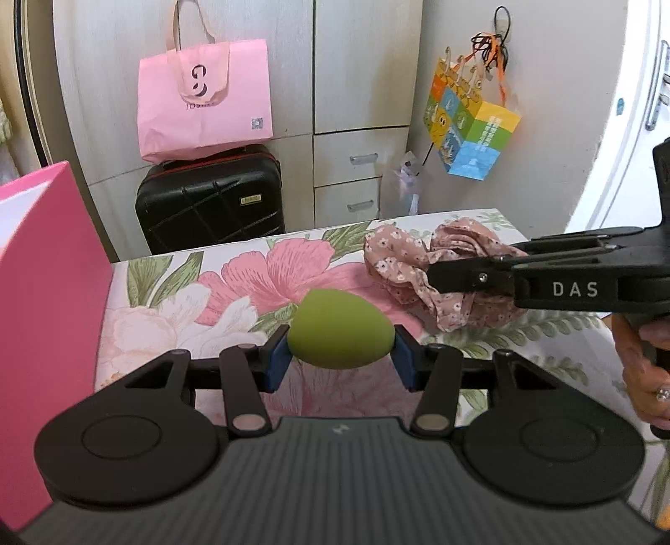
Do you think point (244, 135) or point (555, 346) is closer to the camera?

Point (555, 346).

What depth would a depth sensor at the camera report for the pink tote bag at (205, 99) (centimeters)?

Around 57.1 cm.

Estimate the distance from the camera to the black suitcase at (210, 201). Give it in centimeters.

Its depth is about 62.4 cm.

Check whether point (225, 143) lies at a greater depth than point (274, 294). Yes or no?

Yes

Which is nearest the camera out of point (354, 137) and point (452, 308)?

Point (452, 308) is the nearer one.

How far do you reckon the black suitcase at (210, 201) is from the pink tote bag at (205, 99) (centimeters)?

Close to 23.1 cm.

